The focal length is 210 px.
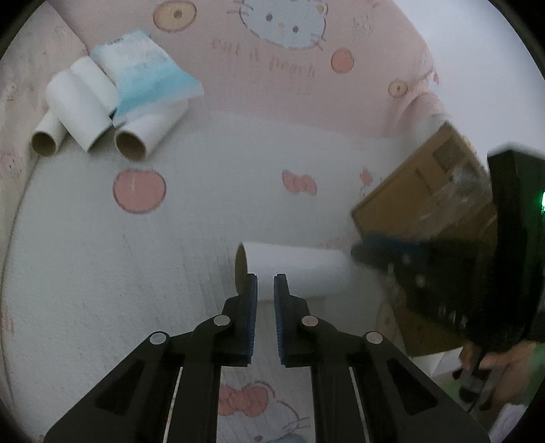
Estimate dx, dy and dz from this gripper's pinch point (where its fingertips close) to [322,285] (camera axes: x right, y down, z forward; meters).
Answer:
(0.043, 0.012, 0.031)

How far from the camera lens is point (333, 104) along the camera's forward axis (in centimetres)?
39.3

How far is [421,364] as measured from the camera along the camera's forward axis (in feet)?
0.66

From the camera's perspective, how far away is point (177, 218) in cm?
17.1

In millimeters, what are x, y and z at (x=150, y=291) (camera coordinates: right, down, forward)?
(-89, 48, 132)

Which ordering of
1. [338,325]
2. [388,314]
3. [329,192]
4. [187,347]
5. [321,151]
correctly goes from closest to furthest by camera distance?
[187,347]
[338,325]
[388,314]
[329,192]
[321,151]

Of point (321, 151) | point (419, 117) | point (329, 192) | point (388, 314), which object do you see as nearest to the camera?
point (388, 314)

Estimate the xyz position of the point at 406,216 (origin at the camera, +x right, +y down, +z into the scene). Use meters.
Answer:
(0.160, -0.012, 0.206)

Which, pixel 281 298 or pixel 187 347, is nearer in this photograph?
pixel 187 347

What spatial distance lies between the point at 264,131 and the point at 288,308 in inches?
10.67

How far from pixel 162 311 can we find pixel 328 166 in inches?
11.93

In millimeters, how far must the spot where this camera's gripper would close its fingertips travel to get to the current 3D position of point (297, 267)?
32

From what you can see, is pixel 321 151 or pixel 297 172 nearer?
pixel 297 172

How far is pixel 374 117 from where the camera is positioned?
1.487ft

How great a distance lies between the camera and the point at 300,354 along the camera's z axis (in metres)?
0.07

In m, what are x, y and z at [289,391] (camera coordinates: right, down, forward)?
(0.017, 0.138, 0.135)

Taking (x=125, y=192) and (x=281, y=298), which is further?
(x=125, y=192)

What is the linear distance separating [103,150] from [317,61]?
1.333 ft

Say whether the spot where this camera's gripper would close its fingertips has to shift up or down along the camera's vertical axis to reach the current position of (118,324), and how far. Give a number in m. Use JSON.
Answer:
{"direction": "down", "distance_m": 0.035}

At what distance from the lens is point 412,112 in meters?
0.41

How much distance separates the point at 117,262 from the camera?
5.10 inches

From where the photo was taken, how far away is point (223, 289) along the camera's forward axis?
6.30 inches

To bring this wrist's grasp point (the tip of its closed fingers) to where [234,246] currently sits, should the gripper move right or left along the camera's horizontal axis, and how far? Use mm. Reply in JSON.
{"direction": "left", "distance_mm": 30}

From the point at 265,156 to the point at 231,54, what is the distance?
0.20 meters

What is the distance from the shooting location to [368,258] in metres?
0.14

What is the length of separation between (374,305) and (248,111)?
33.4cm

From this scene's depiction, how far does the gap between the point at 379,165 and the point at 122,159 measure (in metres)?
0.49
